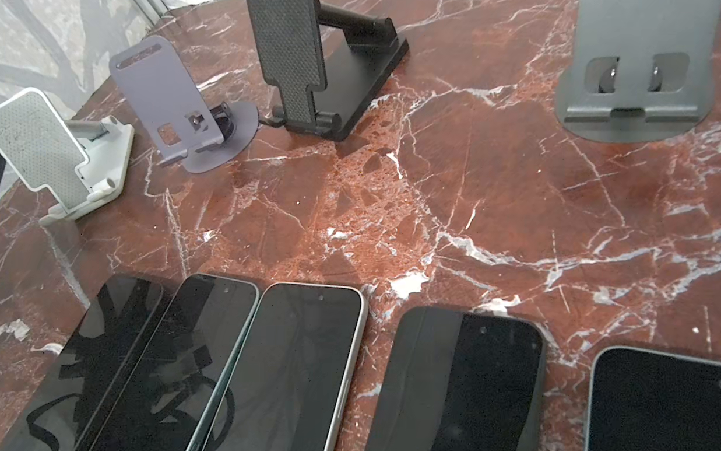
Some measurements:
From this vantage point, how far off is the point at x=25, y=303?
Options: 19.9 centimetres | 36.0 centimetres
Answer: 36.0 centimetres
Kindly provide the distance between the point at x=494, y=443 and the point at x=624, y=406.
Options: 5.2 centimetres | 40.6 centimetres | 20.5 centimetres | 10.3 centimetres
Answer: 5.2 centimetres
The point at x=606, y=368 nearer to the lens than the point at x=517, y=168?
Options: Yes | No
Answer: Yes
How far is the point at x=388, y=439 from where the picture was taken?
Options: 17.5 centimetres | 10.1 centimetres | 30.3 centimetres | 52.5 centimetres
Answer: 17.5 centimetres
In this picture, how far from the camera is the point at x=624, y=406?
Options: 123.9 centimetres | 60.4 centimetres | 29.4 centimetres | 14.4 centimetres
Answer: 14.4 centimetres
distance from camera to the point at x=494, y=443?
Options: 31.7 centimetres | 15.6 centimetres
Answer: 15.6 centimetres
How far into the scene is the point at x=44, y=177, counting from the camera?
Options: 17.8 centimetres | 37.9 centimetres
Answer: 37.9 centimetres
